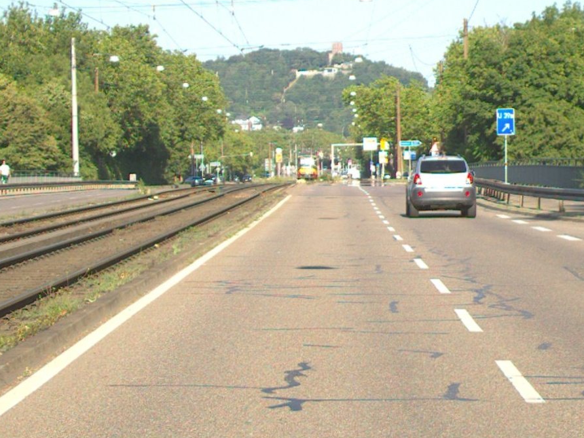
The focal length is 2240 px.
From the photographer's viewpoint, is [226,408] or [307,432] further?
[226,408]

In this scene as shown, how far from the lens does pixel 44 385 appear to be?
15.2 metres

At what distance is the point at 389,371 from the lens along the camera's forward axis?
16.3 m

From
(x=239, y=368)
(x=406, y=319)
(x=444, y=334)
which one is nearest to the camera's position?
(x=239, y=368)

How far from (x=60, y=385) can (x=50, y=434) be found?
269cm

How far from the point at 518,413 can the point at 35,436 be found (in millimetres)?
3056

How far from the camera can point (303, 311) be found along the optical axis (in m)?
22.6

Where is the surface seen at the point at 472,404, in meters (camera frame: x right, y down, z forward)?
(1.14, 1.16, 14.15)

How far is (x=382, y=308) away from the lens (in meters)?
23.0

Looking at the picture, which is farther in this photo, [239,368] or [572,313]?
[572,313]

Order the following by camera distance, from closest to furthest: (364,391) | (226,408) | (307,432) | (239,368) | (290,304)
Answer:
(307,432)
(226,408)
(364,391)
(239,368)
(290,304)

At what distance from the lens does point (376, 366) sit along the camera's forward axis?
16546 millimetres

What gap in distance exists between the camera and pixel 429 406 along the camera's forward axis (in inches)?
551

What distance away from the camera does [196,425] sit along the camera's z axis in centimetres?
1292

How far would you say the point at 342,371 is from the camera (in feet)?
53.4

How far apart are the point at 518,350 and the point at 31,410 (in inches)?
219

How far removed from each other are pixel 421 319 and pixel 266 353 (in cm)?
391

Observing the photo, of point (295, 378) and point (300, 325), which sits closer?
point (295, 378)

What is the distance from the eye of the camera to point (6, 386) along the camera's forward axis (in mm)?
14335

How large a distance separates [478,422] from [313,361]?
4045 millimetres

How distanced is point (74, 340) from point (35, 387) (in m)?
2.89

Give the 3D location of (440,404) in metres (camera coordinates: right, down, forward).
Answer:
(0.94, 1.16, 14.17)

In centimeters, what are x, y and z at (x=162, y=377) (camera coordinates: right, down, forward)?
(-91, 110, 1578)
